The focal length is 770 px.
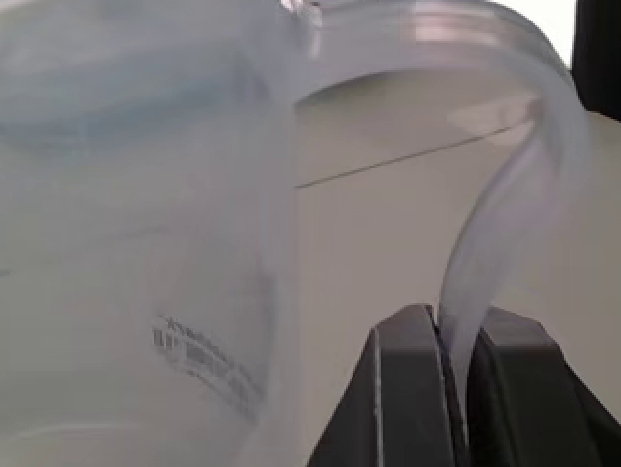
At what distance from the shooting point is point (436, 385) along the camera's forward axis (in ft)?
0.234

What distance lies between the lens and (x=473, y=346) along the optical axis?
78 mm

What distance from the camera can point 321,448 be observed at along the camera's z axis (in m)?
0.068

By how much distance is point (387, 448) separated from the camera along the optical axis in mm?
65

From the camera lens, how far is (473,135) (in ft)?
1.034

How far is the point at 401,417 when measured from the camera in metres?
0.068

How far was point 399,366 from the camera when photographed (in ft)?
0.244
